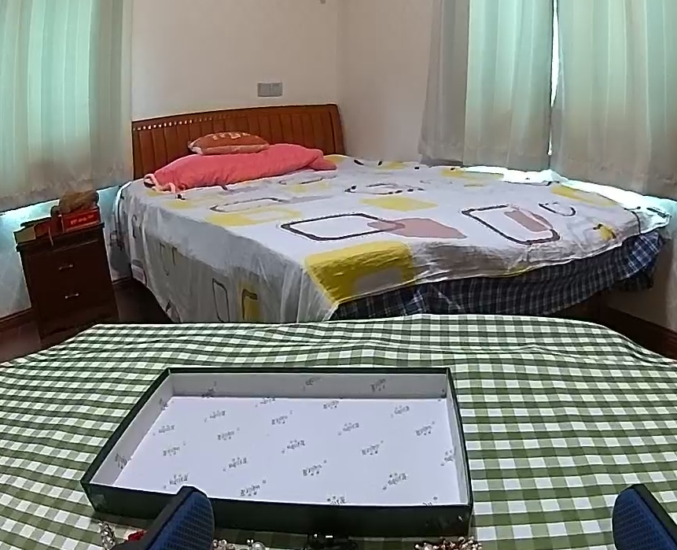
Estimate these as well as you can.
quick q: pixel (432,443) under 25in from the cam? Reply YES or NO. -> YES
Let me check the distance from pixel (77,360) to pixel (414,169). Reply in plain English. -> It's about 75.5in.
If I drew a straight line from pixel (669,427) to pixel (394,155), how long would it be? Reply in plain English. -> Roughly 100.0in in a straight line.
